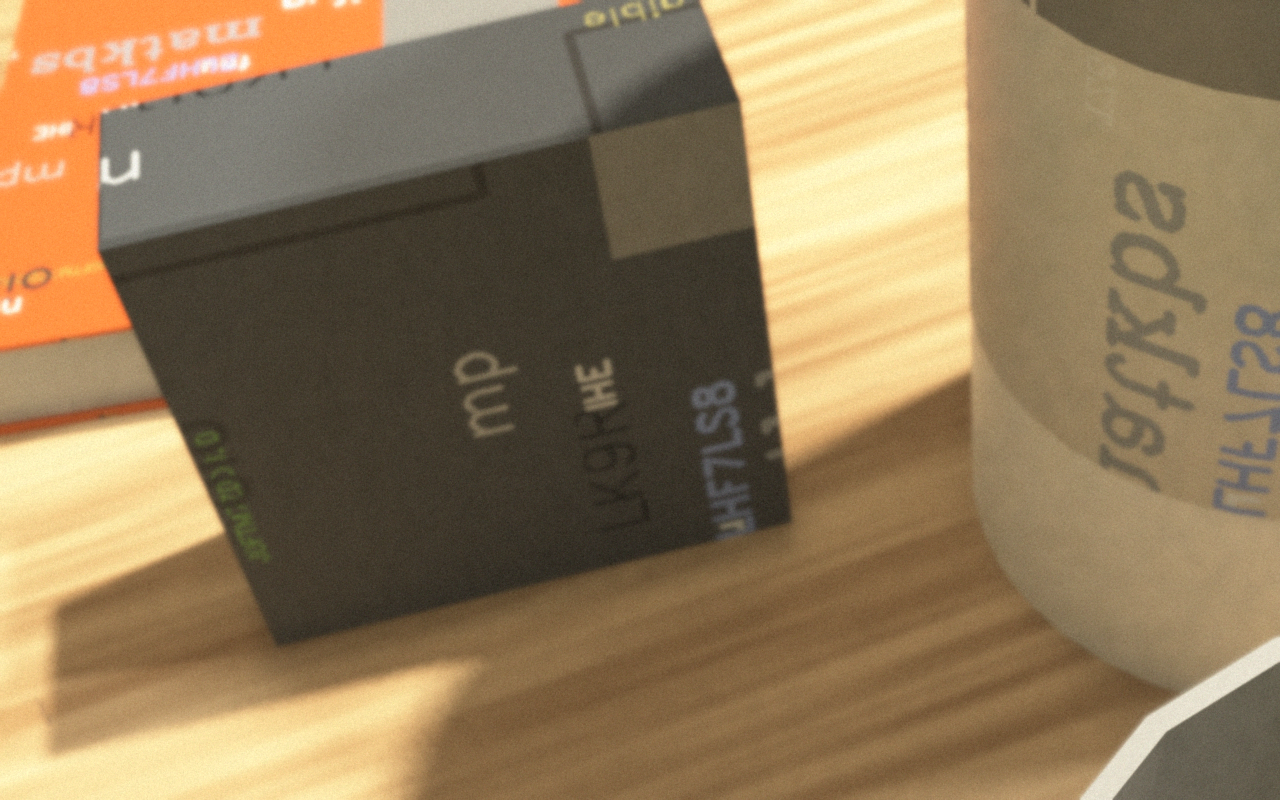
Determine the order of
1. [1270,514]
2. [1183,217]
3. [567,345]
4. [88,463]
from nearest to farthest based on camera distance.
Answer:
[1183,217]
[1270,514]
[567,345]
[88,463]

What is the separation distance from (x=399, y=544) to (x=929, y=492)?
0.083 meters

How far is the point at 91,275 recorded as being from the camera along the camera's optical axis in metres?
0.330

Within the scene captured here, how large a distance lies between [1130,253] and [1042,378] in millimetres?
32

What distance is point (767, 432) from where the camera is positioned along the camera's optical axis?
0.916ft

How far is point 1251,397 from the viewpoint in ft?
0.719

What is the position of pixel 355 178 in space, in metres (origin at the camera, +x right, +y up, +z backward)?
(-0.035, 0.028, -0.235)

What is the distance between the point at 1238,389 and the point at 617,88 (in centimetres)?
8.5

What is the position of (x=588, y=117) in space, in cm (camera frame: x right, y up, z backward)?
(-0.6, 3.5, -23.7)

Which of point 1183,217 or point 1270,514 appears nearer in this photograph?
point 1183,217

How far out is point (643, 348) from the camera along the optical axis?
0.861 feet

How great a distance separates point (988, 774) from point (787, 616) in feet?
0.130

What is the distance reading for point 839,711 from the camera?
27.0 cm

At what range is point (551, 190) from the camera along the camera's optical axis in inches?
9.46

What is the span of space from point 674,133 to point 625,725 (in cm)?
8.8

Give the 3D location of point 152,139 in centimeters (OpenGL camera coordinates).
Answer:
(-6.4, 3.4, -24.7)

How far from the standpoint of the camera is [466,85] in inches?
9.66

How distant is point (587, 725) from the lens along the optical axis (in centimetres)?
27.4

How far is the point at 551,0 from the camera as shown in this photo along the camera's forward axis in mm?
370

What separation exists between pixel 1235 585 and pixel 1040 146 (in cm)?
6.7

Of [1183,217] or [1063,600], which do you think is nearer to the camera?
[1183,217]

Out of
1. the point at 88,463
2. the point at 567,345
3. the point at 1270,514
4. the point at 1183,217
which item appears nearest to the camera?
the point at 1183,217

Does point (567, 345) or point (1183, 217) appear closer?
point (1183, 217)
